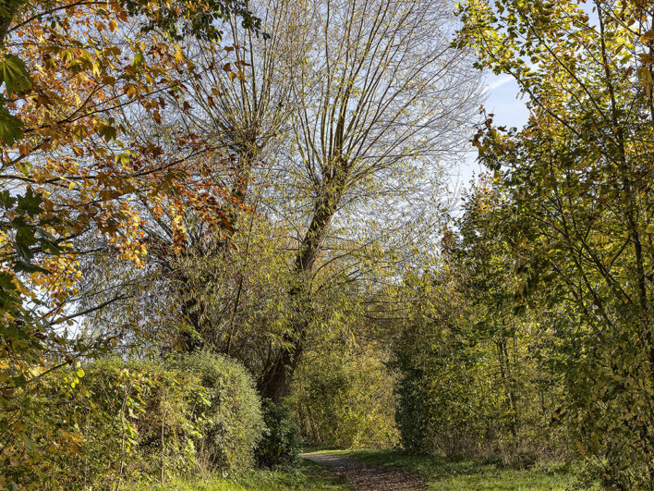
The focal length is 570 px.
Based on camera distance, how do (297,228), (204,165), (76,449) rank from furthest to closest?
(297,228) → (204,165) → (76,449)

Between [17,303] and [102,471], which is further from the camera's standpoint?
[102,471]

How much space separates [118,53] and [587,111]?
16.6 feet

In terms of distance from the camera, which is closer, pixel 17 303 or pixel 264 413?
pixel 17 303

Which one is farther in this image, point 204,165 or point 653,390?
point 204,165

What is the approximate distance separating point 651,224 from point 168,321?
33.2ft

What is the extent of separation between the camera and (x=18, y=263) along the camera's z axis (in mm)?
2451

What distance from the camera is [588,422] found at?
5965 mm

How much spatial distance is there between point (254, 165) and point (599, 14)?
9470 millimetres

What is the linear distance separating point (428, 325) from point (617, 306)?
48.7 ft

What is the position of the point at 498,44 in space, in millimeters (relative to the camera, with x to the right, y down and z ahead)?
(2191, -2580, 7589)

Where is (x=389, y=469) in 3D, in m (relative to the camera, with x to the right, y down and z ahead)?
(2.22, 8.05, 20.46)

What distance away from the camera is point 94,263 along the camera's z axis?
42.4ft

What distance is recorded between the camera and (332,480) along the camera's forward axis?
17924 millimetres

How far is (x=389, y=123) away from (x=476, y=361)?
25.2ft

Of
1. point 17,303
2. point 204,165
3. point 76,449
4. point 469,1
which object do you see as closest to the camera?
point 17,303

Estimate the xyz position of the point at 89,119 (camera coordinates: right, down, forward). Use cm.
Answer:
(-275, -145, 639)

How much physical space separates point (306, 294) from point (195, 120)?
18.8ft

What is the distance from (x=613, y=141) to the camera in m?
6.43

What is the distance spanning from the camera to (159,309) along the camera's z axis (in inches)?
528

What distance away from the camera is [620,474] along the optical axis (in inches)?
242

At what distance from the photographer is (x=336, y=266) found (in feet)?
55.8

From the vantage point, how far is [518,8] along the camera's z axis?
23.2 ft
